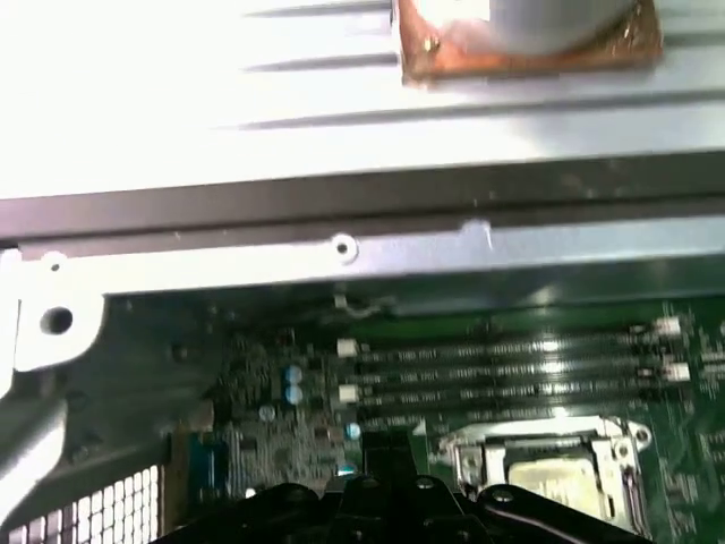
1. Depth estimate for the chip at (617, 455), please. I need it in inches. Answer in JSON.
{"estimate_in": 7.9}
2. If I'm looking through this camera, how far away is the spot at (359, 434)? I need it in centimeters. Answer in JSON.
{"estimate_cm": 20.5}
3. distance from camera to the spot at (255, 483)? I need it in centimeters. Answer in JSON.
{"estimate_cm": 20.9}
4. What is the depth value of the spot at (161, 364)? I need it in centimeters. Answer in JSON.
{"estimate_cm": 13.0}
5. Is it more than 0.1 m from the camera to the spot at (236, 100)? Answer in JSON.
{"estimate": true}
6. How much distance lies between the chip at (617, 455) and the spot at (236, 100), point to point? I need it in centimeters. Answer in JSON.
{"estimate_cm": 27.7}
